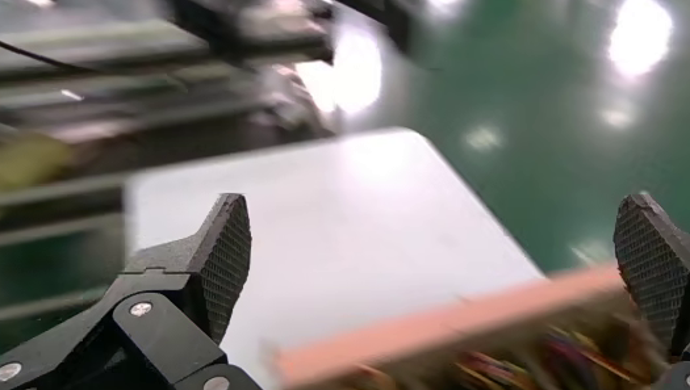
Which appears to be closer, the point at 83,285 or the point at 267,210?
the point at 267,210

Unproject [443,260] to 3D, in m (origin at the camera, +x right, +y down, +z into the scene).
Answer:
(0.150, 0.099, 0.864)

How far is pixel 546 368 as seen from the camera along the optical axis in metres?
0.42

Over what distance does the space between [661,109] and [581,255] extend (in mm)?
1238

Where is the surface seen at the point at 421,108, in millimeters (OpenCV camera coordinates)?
(384, -434, 2833)

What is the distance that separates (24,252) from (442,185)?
1678 millimetres

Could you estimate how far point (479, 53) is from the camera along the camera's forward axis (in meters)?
3.32

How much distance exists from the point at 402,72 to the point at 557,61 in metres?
0.91

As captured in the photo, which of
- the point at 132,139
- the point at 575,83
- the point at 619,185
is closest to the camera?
the point at 132,139

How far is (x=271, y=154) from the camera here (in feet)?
3.69

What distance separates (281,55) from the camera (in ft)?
4.54

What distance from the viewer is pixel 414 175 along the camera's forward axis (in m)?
1.05

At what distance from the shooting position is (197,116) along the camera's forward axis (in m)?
1.82

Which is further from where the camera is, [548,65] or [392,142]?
[548,65]

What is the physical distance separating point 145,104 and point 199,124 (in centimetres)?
20.8

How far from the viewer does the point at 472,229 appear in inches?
36.13

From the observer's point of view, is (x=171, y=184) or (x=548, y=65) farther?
(x=548, y=65)

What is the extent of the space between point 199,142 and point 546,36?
258.9 centimetres

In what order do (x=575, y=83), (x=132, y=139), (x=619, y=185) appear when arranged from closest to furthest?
(x=132, y=139) < (x=619, y=185) < (x=575, y=83)

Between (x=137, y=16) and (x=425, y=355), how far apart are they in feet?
4.15

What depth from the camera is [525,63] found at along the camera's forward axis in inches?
125.15

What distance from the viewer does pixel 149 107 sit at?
1.86 meters

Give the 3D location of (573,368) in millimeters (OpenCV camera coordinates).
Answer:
(171, 129, 417)
